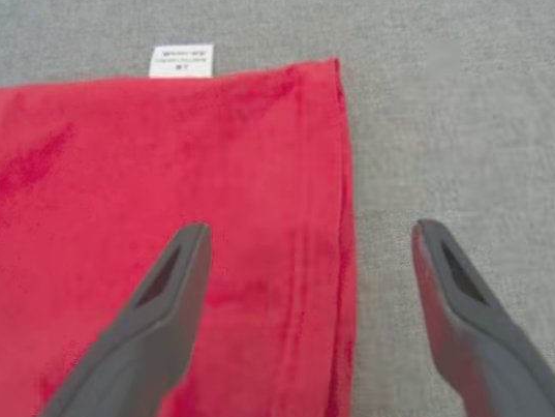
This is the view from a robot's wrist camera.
Quick one: depth of the spot at (330,109)?
Answer: about 20.8cm
Please compute the straight-line distance between the spot at (35,299) and the spot at (330,109).
Answer: about 13.6cm
The spot at (373,242) and the spot at (318,201): distance?
Answer: about 2.7cm
Camera distance of the spot at (318,201)?
Answer: about 19.6cm
In this picture, how far from the camera is the spot at (35,299)?
Answer: about 19.8cm
How far is the spot at (144,162) from me, looking through this camera?
Answer: about 21.1cm
